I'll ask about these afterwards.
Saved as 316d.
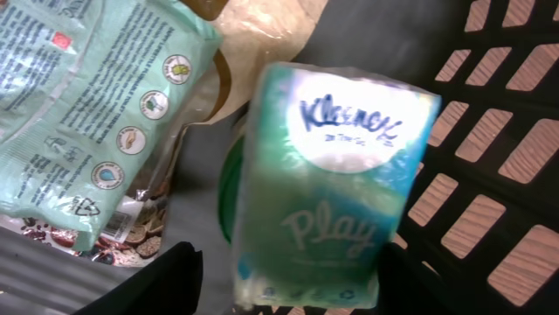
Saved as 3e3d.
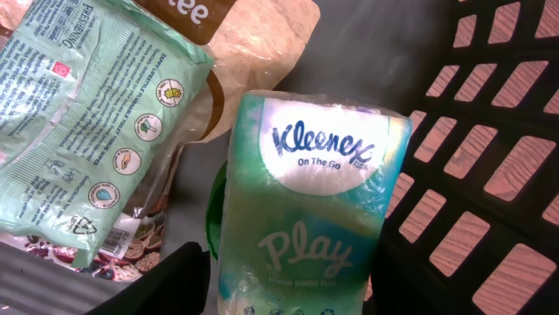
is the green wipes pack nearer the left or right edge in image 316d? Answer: Left.
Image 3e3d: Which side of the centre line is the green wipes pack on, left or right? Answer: Left.
